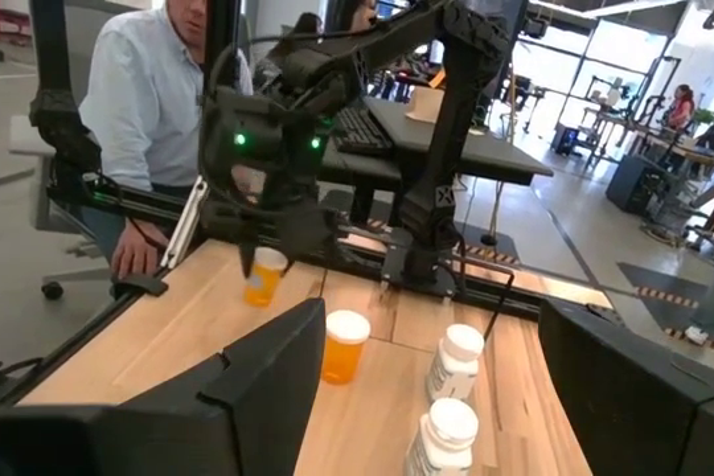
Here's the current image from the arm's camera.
Tell me how much farther the gripper must advance to line up with the white cap located at [349, 325]. Measure in metres. Reply in plain English.
Ignoring sideways offset, the white cap located at [349, 325] is ahead of the fingertips along the gripper's pointing direction by 0.282 metres.
sideways move needed to align with the white cap located at [349, 325] (metres)? Reply in plain English.
Compared with the fingertips, the white cap located at [349, 325] sits off to the side by 0.063 metres left.
What planar nudge makes the fingers point straight at the whitish medicine bottle located at [440, 450] (metres)? Reply in plain English.
To point right at the whitish medicine bottle located at [440, 450], I need to shift 0.021 metres right and 0.214 metres down.
